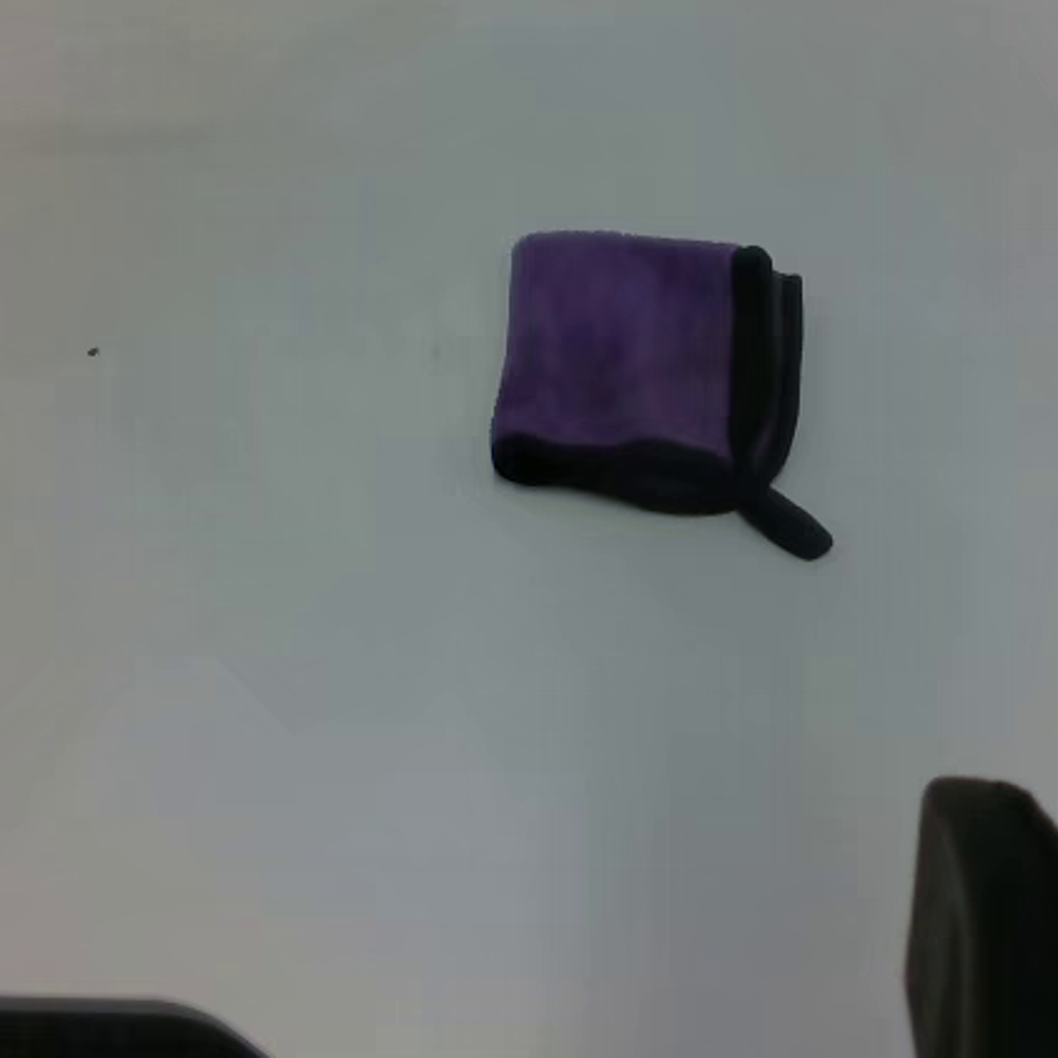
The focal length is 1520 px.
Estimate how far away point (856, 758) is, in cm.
50.4
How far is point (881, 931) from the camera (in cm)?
47.4
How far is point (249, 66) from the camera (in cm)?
67.8
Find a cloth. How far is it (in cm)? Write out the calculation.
Position in the image: (640, 372)
Endpoints: (503, 370), (799, 405)
Apparent span = sqrt((799 - 503)^2 + (405 - 370)^2) = 298 px
True span ≈ 11.1 cm
Depth = focal length * true span / apparent span = 1520 * 11.1 / 298 = 56.6 cm
